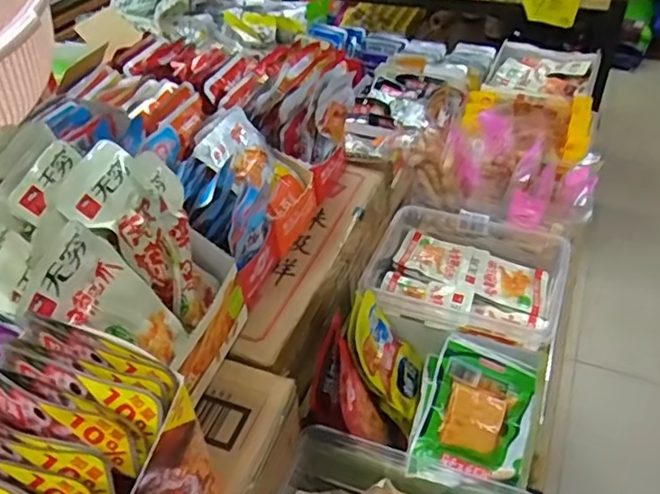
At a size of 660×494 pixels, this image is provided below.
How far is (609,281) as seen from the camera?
1714 mm

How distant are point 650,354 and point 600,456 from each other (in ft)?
1.04

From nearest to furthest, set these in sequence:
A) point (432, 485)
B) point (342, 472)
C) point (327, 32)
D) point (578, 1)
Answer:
point (432, 485) → point (342, 472) → point (327, 32) → point (578, 1)

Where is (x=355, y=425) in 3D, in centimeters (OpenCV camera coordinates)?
(2.3, 15.7, 51.7)

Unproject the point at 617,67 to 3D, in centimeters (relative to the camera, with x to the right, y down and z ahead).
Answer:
(124.0, -77.7, 254.6)

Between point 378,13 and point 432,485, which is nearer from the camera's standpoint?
point 432,485

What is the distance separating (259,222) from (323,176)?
13.0cm

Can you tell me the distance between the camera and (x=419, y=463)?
18.89 inches

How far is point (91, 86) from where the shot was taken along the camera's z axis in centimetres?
60.2

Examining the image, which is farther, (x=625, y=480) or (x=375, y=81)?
(x=625, y=480)

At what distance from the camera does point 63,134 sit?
1.633ft

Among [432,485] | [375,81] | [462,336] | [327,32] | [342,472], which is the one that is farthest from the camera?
[327,32]

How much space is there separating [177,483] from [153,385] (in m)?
0.06

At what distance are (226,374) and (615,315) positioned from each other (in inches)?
59.70

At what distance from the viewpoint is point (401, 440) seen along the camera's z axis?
591 mm

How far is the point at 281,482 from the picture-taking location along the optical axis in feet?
1.55

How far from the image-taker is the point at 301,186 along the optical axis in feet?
1.91

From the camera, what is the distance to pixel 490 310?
651 mm

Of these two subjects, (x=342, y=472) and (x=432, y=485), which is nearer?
(x=432, y=485)

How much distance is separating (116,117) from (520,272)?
45.7 cm

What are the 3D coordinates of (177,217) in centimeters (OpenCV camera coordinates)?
(-10.7, -2.0, 41.2)

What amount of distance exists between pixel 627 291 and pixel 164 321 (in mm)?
1640

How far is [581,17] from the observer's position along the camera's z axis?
1.60m
